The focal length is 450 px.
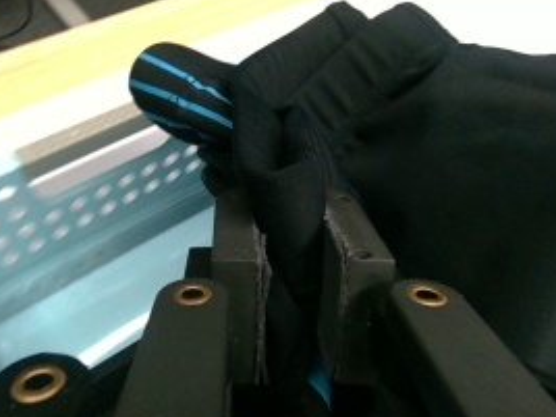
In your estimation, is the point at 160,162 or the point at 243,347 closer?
the point at 243,347

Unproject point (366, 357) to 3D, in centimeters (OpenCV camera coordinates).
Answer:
(1.5, 2.6, 8.0)

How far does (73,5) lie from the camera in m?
1.385

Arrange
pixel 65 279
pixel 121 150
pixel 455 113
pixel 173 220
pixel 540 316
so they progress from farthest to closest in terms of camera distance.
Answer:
pixel 173 220
pixel 65 279
pixel 121 150
pixel 455 113
pixel 540 316

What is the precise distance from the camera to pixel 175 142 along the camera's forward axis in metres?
0.264

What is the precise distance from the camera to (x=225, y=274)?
0.256 feet

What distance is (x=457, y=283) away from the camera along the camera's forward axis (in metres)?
0.104

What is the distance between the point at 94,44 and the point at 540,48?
17.01 inches

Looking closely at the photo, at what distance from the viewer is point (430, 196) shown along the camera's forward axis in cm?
11.9

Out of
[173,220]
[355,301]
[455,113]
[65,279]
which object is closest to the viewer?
[355,301]

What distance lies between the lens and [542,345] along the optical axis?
0.323ft

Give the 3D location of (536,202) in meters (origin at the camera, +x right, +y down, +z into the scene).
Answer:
(0.063, -0.002, 0.114)

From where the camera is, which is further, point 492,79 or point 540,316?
point 492,79

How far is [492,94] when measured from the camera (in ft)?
0.446

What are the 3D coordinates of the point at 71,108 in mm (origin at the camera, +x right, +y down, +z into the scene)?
(-162, -78, 338)

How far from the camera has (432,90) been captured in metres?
0.138

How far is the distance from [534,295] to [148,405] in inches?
3.47

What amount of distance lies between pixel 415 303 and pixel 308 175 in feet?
0.108

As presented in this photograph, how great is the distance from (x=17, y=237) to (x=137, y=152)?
0.080 m

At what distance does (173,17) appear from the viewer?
0.436 meters

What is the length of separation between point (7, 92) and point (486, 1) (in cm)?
48.7

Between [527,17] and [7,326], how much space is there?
550 millimetres

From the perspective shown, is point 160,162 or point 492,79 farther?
point 160,162
